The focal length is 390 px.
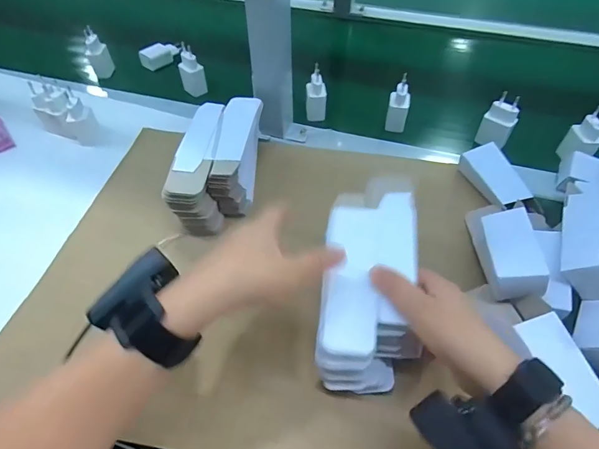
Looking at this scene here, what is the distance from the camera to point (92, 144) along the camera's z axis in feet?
1.855

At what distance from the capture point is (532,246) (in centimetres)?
37.2

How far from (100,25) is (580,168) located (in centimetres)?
163.3

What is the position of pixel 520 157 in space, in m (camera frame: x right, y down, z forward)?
(0.661, -0.200, 1.168)

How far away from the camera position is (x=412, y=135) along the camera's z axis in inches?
48.05

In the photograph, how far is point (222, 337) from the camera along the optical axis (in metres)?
0.367

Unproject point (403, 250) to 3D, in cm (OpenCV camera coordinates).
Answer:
(9.0, 2.3, 33.7)

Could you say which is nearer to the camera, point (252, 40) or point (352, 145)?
point (252, 40)

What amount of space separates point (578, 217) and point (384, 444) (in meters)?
0.293

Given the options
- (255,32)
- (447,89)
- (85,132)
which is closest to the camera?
(255,32)

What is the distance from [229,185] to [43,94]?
326 millimetres

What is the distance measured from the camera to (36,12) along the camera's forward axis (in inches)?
49.77

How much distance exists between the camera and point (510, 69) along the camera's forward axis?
107.7 cm

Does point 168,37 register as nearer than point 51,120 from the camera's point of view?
No

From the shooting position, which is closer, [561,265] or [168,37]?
[561,265]

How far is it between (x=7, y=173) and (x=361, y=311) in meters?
0.536

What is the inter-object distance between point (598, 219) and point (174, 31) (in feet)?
5.861

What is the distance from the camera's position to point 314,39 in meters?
0.914

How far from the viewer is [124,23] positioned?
153.1 centimetres

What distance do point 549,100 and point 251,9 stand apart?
3.199 ft

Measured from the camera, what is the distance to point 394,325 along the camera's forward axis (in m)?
0.307

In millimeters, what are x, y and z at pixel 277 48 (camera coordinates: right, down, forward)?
(-28, -223, 489)

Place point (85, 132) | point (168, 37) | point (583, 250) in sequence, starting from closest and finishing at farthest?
1. point (583, 250)
2. point (85, 132)
3. point (168, 37)
